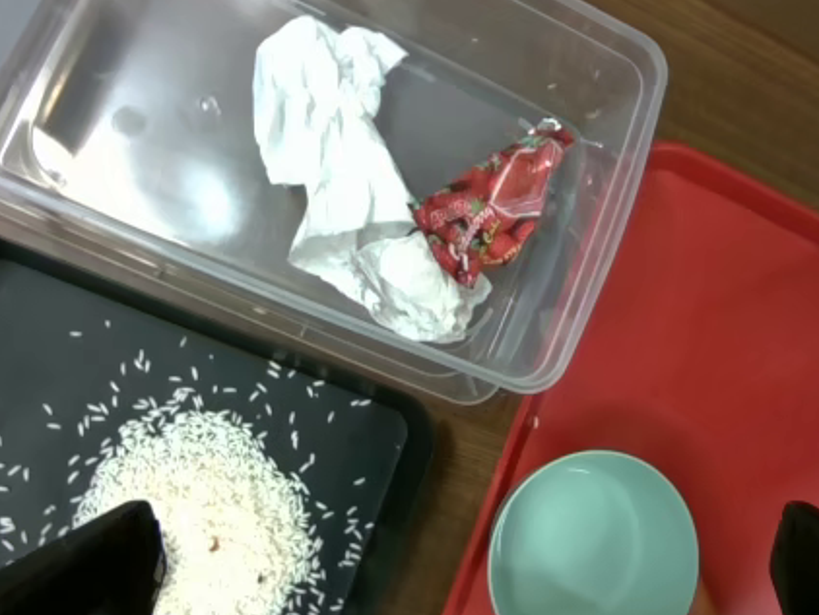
**Would a gripper moving from the red wrapper to the white tissue need to go rightward in the frame?**
no

**Scanning the photo from top to bottom, which of the red wrapper or the white tissue would you reach first?**
the white tissue

**If a bug swapped left and right in a detector, which object would it wrongly call the right one, the white tissue or the red wrapper?**
the white tissue

**If only the right half of the picture were kept, would the part of the red tray at pixel (771,371) be cropped out?**
no

